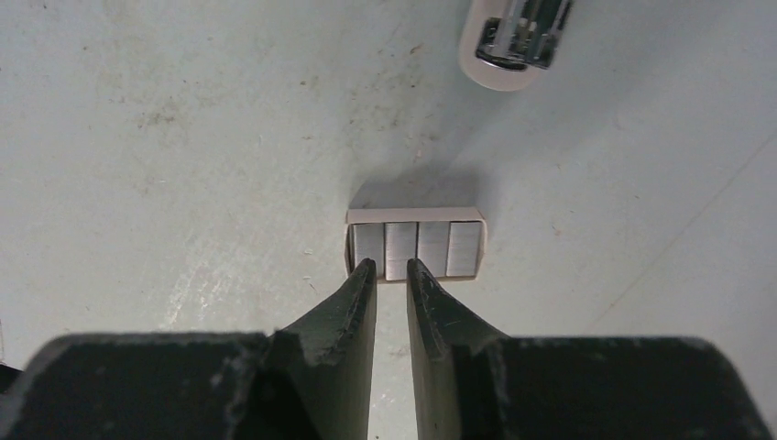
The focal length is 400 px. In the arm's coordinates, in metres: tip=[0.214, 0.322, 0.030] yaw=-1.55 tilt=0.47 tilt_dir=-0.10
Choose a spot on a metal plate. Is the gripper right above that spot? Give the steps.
Metal plate: at (400, 231)
Spot straight below the gripper: (388, 250)
Offset right in the image: about 0.005 m
Offset up in the image: about 0.008 m
Image right, in the arm's axes = (cos(yaw), sin(yaw)) = (cos(-1.55), sin(-1.55)) = (0.021, -1.000)
Image up, in the arm's axes = (-sin(yaw), cos(yaw)) = (1.000, 0.021)
Move = offset right * image right + offset up * image up = 0.005 * (0.021, -1.000) + 0.008 * (1.000, 0.021) = (0.008, -0.005) m
New position = tip + move = (0.214, 0.322) + (0.008, -0.005) = (0.222, 0.317) m
Distance to move = sqrt(0.008^2 + (-0.005)^2) = 0.009 m
Lined up (within 0.02 m)? 0.009 < 0.02, so yes
